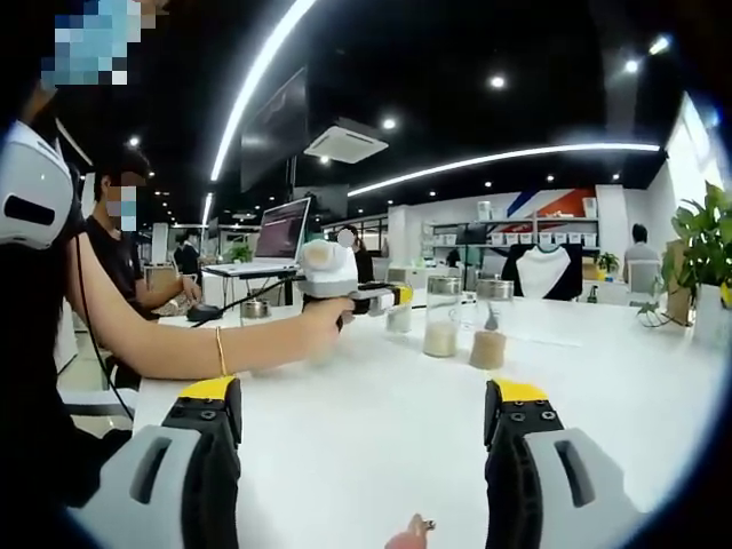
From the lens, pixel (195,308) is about 0.484 m away.
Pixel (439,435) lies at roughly 0.167 m from the camera.
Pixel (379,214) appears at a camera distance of 5.997 m.
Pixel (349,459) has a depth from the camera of 0.143 m.
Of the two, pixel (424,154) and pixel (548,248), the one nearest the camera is pixel (548,248).
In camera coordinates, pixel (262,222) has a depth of 1.018 m.
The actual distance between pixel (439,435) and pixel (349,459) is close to 0.080 m.
